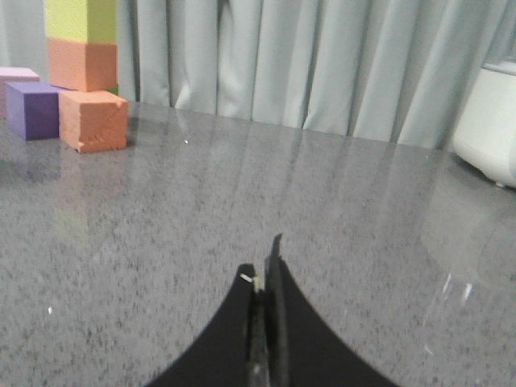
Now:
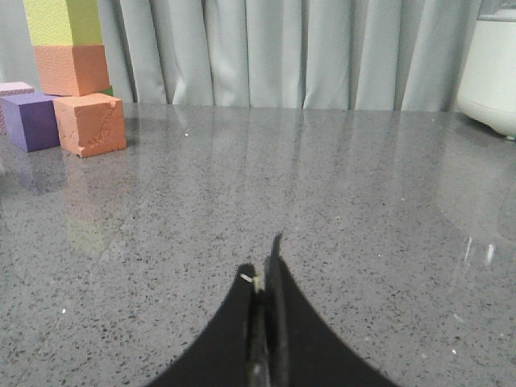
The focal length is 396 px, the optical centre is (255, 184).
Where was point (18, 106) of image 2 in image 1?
[23, 95]
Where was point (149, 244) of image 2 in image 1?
[141, 251]
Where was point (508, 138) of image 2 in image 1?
[497, 184]
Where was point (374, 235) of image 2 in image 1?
[362, 266]
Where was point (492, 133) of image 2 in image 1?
[482, 177]
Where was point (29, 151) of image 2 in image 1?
[27, 139]
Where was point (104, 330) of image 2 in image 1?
[89, 333]
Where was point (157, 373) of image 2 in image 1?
[141, 382]
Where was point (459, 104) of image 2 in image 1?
[454, 145]
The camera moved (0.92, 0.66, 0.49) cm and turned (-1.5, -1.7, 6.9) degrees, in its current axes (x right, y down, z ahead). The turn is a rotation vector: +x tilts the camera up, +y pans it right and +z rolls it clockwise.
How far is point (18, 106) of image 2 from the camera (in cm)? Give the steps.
Same point in image 1: (23, 95)
Lens distortion: small
Without the rotation = (23, 95) rotated by (1.5, 1.7, -6.9) degrees = (28, 113)
Shift in x = 28 - 18 = 10 px
Pixels from centre = 28 - 255 = -227 px
Depth = (focal length × move right - pixels from centre × move ahead) / shift = (396 × 0.92 - (-227) × 0.49) / 10 = (364.32 - (-111.23)) / 10 = 475.55 / 10 = 47.6 cm
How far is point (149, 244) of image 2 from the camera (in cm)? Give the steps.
Same point in image 1: (141, 251)
Lens distortion: small
Without the rotation = (141, 251) rotated by (1.5, 1.7, -6.9) degrees = (162, 252)
Shift in x = 162 - 149 = 13 px
Pixels from centre = 162 - 255 = -93 px
Depth = (focal length × move right - pixels from centre × move ahead) / shift = (396 × 0.92 - (-93) × 0.49) / 13 = (364.32 - (-45.57)) / 13 = 409.89 / 13 = 31.5 cm
